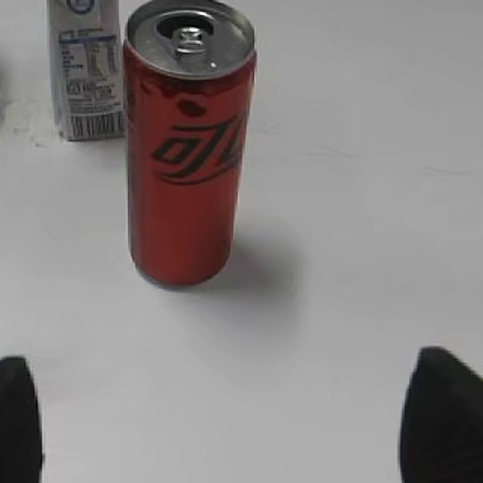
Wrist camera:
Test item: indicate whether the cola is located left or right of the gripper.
Left.

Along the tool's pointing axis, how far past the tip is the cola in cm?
19.3 cm.

